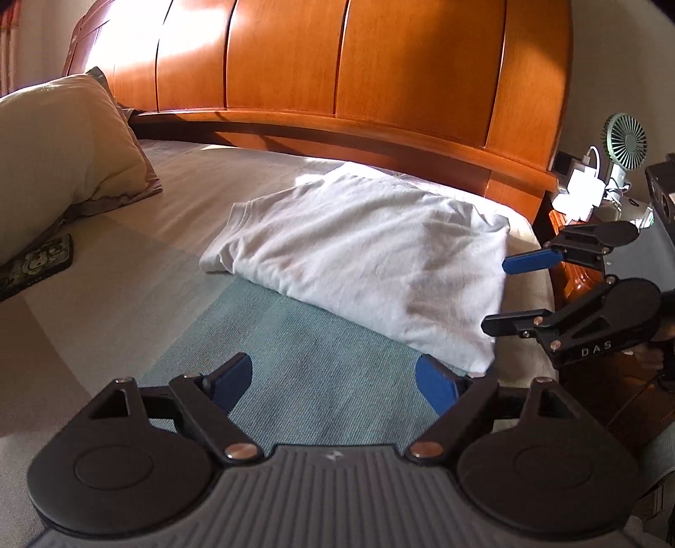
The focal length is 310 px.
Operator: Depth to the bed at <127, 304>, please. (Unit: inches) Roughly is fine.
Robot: About 10in.
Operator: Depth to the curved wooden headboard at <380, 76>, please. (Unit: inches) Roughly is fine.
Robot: About 17in.
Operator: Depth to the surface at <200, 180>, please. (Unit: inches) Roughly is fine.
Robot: About 18in.
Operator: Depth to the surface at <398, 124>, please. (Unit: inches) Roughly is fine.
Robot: About 19in.
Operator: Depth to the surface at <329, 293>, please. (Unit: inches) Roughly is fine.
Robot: About 10in.
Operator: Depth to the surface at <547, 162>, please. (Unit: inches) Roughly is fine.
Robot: About 15in.
